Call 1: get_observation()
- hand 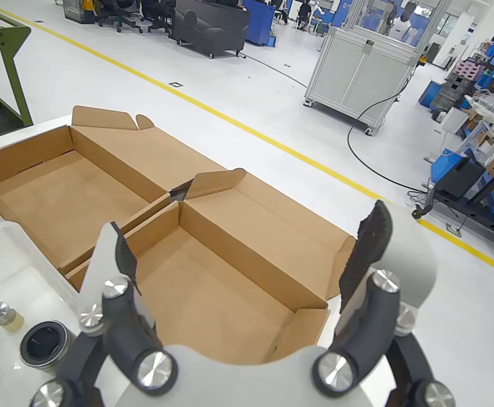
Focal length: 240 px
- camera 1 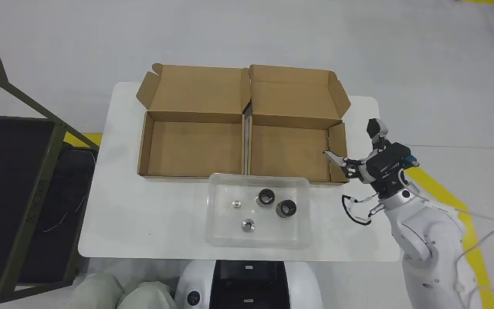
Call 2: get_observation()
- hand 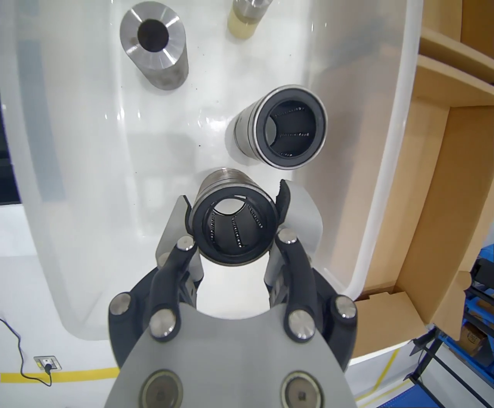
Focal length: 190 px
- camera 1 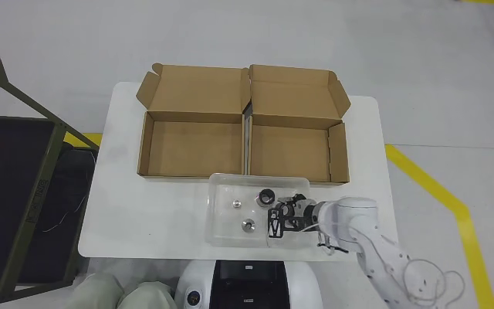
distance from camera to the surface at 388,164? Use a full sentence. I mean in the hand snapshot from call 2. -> The camera sees the surface at 388,164 at a depth of 0.10 m.
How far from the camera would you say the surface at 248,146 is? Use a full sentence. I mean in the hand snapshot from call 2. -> Looking through the camera, the surface at 248,146 is about 0.13 m away.
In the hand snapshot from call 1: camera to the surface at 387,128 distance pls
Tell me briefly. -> The surface at 387,128 is at a depth of 2.94 m.
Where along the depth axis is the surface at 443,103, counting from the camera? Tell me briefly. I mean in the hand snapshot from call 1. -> The depth at the surface at 443,103 is 3.93 m.
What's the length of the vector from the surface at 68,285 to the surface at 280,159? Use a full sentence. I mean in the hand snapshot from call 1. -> A string stretched from the surface at 68,285 to the surface at 280,159 would measure 1.70 m.
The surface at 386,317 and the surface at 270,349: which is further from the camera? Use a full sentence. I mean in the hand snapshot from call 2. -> Of the surface at 386,317 and the surface at 270,349, the camera is farther from the surface at 386,317.
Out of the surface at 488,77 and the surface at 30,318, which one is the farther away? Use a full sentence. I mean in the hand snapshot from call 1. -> Seen from the camera, of the surface at 488,77 and the surface at 30,318 the further one is the surface at 488,77.
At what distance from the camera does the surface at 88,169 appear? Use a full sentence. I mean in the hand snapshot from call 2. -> From where the picture was taken, the surface at 88,169 is about 0.15 m away.
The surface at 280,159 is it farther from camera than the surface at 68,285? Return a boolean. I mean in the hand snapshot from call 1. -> true
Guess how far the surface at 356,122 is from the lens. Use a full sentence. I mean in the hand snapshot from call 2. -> The distance between the lens and the surface at 356,122 is 0.12 m.
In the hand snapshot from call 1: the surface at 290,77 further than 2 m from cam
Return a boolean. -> true
